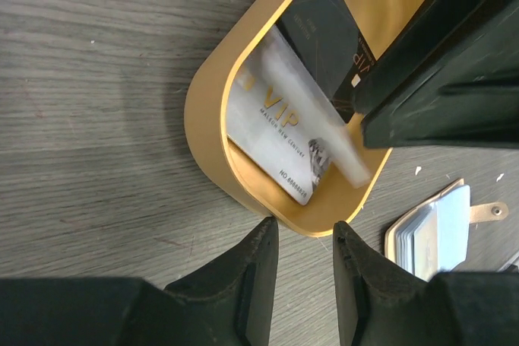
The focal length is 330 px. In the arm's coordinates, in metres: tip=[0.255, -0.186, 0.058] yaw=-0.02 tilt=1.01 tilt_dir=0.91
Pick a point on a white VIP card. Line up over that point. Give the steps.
White VIP card: at (280, 129)
Where the gripper would land: (301, 223)
Gap right in the image ≈ 0.011 m (as if seen from straight overhead; perspective puts the point's pixel left of the landing spot)
Gap up in the image ≈ 0.043 m
Image right, in the arm's axes = (cos(yaw), sin(yaw)) = (cos(-0.02), sin(-0.02)) = (1.000, -0.020)
Image up, in the arm's axes = (-sin(yaw), cos(yaw)) = (0.020, 1.000)
Move = gap right * image right + gap up * image up = 0.011 * (1.000, -0.020) + 0.043 * (0.020, 1.000) = (0.012, 0.043) m
Goal = tip + move = (0.255, -0.186) + (0.012, 0.043) = (0.267, -0.143) m
Length of the move = sqrt(0.012^2 + 0.043^2) = 0.045 m
Lined up before the move (within 0.02 m)? 0.045 >= 0.02, so no
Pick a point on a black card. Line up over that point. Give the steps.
Black card: at (321, 38)
Where the gripper would land: (301, 223)
Gap right in the image ≈ 0.042 m
Gap up in the image ≈ 0.096 m
Image right, in the arm's axes = (cos(yaw), sin(yaw)) = (cos(-0.02), sin(-0.02)) = (1.000, -0.020)
Image up, in the arm's axes = (-sin(yaw), cos(yaw)) = (0.020, 1.000)
Move = gap right * image right + gap up * image up = 0.042 * (1.000, -0.020) + 0.096 * (0.020, 1.000) = (0.044, 0.095) m
Goal = tip + move = (0.255, -0.186) + (0.044, 0.095) = (0.299, -0.091) m
Length of the move = sqrt(0.044^2 + 0.095^2) = 0.105 m
Lined up before the move (within 0.02 m)? 0.105 >= 0.02, so no
